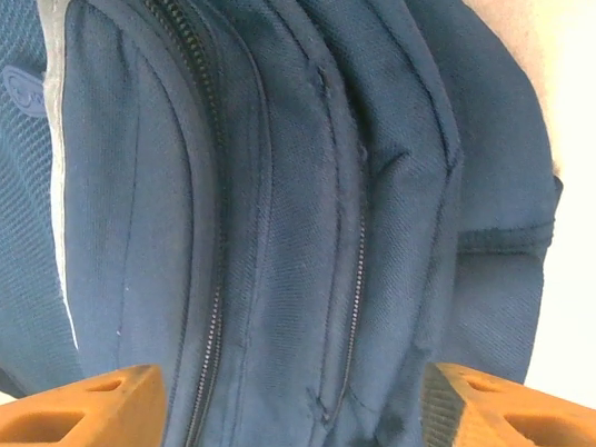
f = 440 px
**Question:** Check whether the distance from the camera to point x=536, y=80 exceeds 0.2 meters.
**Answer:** no

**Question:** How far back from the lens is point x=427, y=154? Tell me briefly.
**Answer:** It's roughly 0.120 meters from the lens.

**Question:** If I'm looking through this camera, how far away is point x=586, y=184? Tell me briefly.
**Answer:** Close to 0.137 meters.

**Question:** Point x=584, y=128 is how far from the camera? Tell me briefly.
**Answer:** Its depth is about 0.132 meters.

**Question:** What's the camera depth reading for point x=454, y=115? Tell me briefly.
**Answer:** Close to 0.132 meters.

